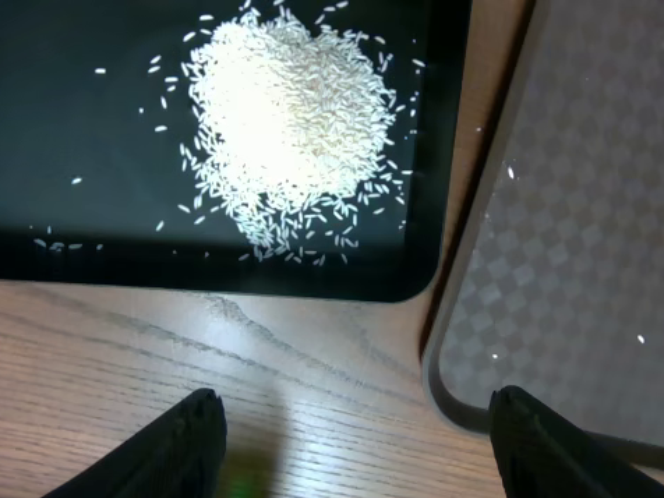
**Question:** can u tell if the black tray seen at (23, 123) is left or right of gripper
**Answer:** Left

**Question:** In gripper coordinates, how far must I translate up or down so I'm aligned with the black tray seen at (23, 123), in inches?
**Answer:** 1 inch up

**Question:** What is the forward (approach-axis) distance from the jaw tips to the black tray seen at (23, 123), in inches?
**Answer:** 7 inches

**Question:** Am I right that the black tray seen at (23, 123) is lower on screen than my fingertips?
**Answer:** No

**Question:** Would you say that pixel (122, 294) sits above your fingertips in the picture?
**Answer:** Yes

